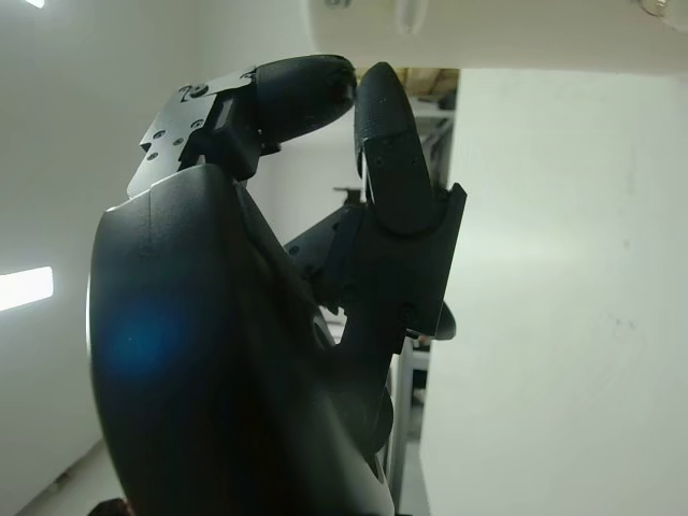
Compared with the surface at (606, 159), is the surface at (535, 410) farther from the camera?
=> yes
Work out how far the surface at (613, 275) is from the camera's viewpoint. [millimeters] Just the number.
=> 175
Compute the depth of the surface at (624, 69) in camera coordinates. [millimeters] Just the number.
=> 123
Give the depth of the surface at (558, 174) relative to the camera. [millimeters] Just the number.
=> 234
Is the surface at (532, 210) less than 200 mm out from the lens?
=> no
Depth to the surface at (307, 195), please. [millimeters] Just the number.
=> 3164
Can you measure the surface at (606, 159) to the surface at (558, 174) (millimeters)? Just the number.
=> 49
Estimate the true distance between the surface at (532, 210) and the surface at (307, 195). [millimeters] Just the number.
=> 2970
